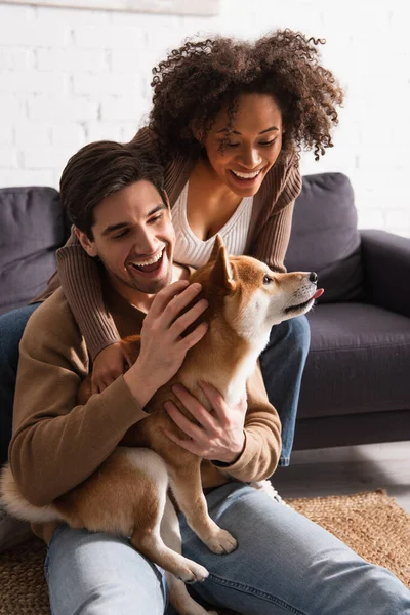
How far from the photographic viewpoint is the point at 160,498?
128 cm

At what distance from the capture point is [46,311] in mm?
1502

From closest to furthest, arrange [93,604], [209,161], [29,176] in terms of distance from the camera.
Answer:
[93,604] → [209,161] → [29,176]

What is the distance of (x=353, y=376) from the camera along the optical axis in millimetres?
2486

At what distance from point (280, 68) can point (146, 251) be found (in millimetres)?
554

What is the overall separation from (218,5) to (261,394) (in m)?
2.30

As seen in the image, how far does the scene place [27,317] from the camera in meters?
1.69

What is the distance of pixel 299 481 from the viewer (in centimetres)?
259

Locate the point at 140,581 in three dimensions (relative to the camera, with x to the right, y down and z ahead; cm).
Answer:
(-11, 46, 126)

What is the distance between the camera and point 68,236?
2.89 metres

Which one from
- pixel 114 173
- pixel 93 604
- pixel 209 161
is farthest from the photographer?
pixel 209 161

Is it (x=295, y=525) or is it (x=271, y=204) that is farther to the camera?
(x=271, y=204)

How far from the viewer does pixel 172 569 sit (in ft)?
4.30

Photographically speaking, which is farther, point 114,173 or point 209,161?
point 209,161

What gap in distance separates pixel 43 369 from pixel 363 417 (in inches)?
58.0

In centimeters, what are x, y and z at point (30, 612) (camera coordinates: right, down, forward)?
(-37, 64, 159)

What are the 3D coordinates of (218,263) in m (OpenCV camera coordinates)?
(0.02, -0.07, 1.25)

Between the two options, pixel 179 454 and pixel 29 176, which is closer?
pixel 179 454

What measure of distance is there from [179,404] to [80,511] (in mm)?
257

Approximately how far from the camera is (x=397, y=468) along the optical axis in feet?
8.95

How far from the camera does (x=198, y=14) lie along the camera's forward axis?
10.9ft

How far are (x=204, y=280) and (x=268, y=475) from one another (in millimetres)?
484

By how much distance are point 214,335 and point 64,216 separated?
1.70 metres
